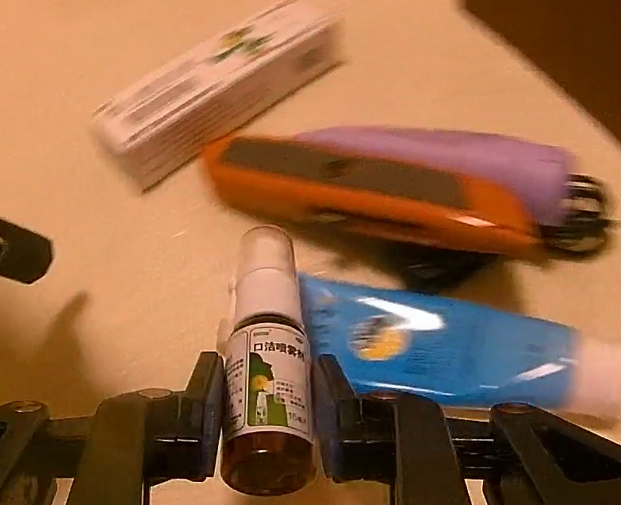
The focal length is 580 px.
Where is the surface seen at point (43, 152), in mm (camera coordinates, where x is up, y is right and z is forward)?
(51, -137, 280)

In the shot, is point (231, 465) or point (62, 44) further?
point (62, 44)

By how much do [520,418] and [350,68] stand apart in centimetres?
24.2

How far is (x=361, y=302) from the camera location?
0.206 metres

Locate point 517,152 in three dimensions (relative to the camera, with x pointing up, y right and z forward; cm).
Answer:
(3.5, 7.4, 20.0)

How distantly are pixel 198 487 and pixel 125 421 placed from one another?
0.361 ft

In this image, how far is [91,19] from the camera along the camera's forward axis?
1.150 feet

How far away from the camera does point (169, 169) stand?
262mm

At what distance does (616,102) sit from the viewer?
245mm

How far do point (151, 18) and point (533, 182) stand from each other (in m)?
0.261

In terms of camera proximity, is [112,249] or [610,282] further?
[112,249]

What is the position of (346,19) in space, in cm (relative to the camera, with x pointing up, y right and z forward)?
(13.4, 2.2, 32.5)

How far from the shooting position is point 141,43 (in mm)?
328

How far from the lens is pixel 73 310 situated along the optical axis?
0.737 ft

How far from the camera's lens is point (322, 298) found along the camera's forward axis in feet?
0.689

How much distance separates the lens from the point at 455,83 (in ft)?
0.943

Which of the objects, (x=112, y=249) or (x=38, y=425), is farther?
(x=112, y=249)

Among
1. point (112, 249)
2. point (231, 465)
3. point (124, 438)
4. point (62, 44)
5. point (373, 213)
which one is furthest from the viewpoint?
point (62, 44)

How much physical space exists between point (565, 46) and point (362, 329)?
0.175 meters

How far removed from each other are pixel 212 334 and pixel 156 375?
0.085 ft

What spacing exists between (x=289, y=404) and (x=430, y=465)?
47 mm

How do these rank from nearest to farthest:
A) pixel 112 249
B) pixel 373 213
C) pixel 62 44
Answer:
pixel 373 213
pixel 112 249
pixel 62 44

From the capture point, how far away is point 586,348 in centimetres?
17.4
